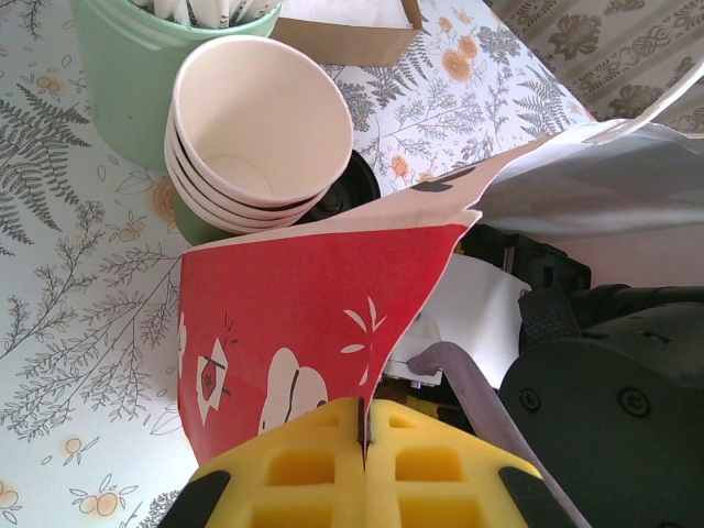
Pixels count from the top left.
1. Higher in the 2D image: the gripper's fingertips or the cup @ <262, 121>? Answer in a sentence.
In the 2D image, the cup @ <262, 121> appears higher than the gripper's fingertips.
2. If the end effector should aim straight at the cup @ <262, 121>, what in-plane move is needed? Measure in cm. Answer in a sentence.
That's 6 cm left and 4 cm up.
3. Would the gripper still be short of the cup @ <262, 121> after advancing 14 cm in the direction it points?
yes
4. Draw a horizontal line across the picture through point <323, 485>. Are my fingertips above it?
Yes.
